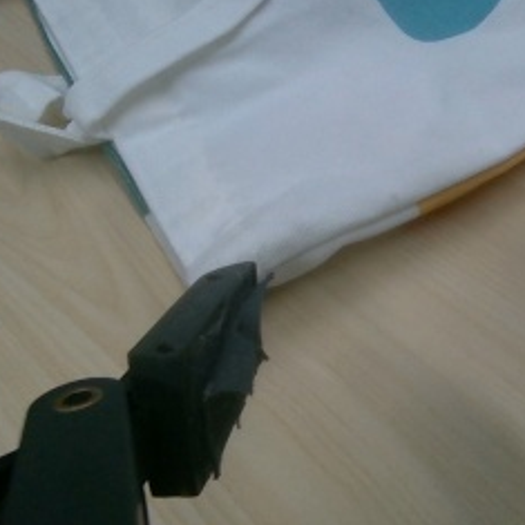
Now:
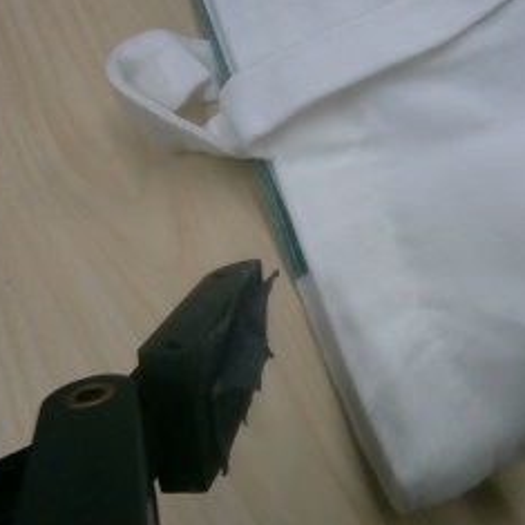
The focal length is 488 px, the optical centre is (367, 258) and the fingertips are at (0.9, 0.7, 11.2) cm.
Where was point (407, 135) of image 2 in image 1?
[215, 100]
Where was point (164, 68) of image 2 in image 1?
[20, 94]
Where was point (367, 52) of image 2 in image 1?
[171, 49]
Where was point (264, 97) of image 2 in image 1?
[96, 93]
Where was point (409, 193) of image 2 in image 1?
[220, 138]
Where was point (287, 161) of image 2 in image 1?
[123, 137]
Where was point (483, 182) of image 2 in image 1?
[275, 119]
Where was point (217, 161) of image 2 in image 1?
[81, 157]
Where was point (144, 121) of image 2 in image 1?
[13, 135]
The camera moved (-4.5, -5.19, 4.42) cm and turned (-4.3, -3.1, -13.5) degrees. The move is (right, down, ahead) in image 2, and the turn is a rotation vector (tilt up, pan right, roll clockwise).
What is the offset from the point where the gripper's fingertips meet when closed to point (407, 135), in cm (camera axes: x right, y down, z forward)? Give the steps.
Same point in image 1: (215, 100)
Lens distortion: small
Without the rotation = (215, 100) rotated by (4.3, 3.1, 13.5) degrees = (285, 32)
Shift in x = 285 - 407 = -122 px
Pixels from centre = 285 - 367 = -82 px
Depth = (focal length × move right - pixels from centre × move ahead) / shift = (488 × (-4.5) - (-82) × 4.42) / (-122) = (-2196 - (-362.44)) / (-122) = -1833.56 / (-122) = 15.0 cm
Right of the camera = (x - centre x) × depth / focal length = (407 - 367) × 15.0 / 488 = 1.2 cm
Down from the camera = (y - centre y) × depth / focal length = (135 - 258) × 15.0 / 488 = -3.8 cm
From the fingertips = (right, down, depth) - fingertips = (1.2, -3.8, 15.0) - (0.9, 0.7, 11.2) = (0.3, -4.5, 3.8) cm
Would closing now pinch that exact spot? no
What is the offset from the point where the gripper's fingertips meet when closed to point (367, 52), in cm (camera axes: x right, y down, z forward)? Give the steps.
Same point in image 1: (171, 49)
Lens distortion: small
Without the rotation = (171, 49) rotated by (4.3, 3.1, 13.5) degrees = (253, -30)
Shift in x = 253 - 367 = -114 px
Pixels from centre = 253 - 367 = -114 px
Depth = (focal length × move right - pixels from centre × move ahead) / shift = (488 × (-4.5) - (-114) × 4.42) / (-114) = (-2196 - (-503.88)) / (-114) = -1692.12 / (-114) = 14.8 cm
Right of the camera = (x - centre x) × depth / focal length = (367 - 367) × 14.8 / 488 = 0.0 cm
Down from the camera = (y - centre y) × depth / focal length = (52 - 258) × 14.8 / 488 = -6.2 cm
From the fingertips = (right, down, depth) - fingertips = (0.0, -6.2, 14.8) - (0.9, 0.7, 11.2) = (-0.9, -6.9, 3.6) cm
Would closing now pinch that exact spot? no
